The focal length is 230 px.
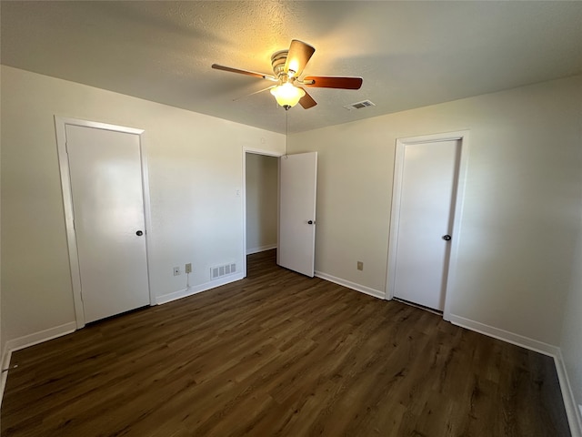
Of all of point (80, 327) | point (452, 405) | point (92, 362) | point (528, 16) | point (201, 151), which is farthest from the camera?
point (201, 151)

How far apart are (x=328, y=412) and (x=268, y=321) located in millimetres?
1161

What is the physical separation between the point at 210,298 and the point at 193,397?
1.53m

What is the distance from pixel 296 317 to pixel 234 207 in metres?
1.84

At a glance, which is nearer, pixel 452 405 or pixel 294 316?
pixel 452 405

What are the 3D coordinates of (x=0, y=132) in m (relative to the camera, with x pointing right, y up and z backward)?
(-2.38, 0.70, -1.91)

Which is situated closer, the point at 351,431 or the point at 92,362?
the point at 351,431

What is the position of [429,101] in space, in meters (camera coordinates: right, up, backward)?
(1.50, 1.26, -2.52)

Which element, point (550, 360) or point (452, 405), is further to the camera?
point (550, 360)

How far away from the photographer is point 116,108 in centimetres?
245

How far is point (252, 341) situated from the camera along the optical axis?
2.25 meters

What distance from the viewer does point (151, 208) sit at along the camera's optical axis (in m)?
2.78

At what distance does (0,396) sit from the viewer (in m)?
1.60

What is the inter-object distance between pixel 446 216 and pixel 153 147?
11.4ft

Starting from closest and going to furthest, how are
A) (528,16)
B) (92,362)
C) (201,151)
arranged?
1. (528,16)
2. (92,362)
3. (201,151)

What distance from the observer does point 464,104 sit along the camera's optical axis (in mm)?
2424

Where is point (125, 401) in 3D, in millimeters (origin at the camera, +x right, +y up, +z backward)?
(-1138, -1257, -1601)

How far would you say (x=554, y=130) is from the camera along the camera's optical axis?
2018mm

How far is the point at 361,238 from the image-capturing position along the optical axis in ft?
11.0

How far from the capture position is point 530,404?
163cm

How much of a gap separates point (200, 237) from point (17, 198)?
67.5 inches

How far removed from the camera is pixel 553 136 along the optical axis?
6.64 ft

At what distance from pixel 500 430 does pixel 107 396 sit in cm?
261
